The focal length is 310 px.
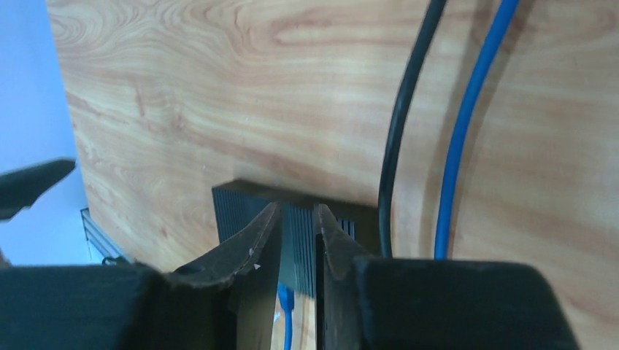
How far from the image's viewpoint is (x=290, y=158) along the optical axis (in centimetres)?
23.0

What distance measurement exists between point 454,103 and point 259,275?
0.123 m

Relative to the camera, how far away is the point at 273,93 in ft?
0.742

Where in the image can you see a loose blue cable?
[461,138]

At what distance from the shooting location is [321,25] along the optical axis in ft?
0.613

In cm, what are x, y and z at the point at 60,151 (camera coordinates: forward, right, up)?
(62.2, -49.5, 4.4)

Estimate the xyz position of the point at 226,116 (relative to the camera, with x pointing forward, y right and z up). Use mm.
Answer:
(268, -68, 49)

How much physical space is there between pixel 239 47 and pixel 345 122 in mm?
110

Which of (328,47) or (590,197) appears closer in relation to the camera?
(590,197)

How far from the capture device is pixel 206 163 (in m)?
0.308

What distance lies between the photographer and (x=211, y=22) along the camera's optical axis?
25.2 cm

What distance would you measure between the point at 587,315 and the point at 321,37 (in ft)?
0.624

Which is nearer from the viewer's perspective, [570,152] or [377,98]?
[570,152]

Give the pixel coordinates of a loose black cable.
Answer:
(395, 137)

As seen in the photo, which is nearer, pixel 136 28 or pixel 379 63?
pixel 379 63

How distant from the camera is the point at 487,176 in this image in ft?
0.482

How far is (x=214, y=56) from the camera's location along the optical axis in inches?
10.23

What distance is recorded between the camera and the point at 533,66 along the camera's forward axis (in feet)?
0.416

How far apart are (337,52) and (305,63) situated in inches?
1.00
